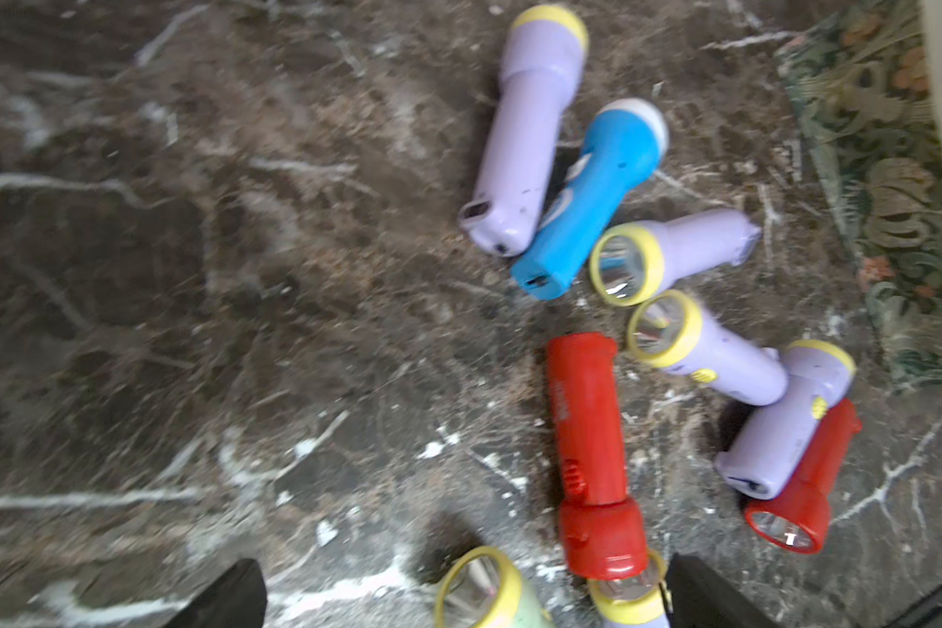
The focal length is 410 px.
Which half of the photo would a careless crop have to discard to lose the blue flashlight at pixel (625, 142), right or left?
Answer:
Right.
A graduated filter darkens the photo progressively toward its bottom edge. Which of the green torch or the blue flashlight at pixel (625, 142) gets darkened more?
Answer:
The green torch.
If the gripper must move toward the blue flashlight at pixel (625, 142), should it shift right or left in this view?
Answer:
Right.
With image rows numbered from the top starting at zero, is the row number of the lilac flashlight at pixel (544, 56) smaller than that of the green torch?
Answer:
Yes.
